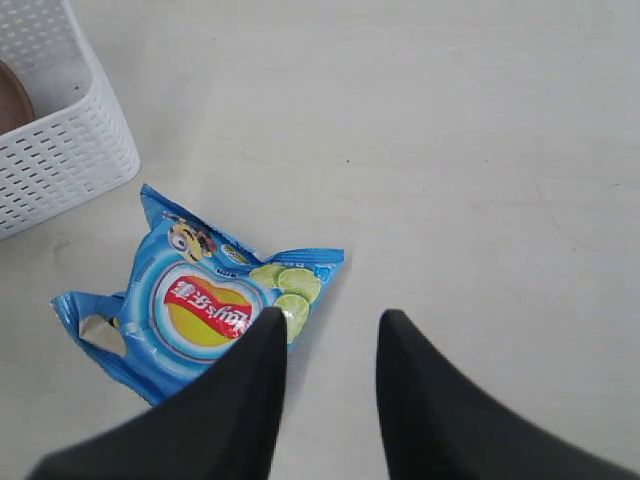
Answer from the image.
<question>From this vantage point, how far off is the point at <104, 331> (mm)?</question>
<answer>It's about 237 millimeters away.</answer>
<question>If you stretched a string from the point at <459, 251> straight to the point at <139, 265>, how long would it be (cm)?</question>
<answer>approx 19.3 centimeters</answer>
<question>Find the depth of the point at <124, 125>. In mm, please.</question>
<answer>Close to 335 millimeters.</answer>
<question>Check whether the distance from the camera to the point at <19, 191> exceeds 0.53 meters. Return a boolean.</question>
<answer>False</answer>
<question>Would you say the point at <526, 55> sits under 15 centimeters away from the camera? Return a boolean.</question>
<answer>False</answer>
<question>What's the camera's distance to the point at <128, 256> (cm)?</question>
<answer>32.9 centimeters from the camera.</answer>
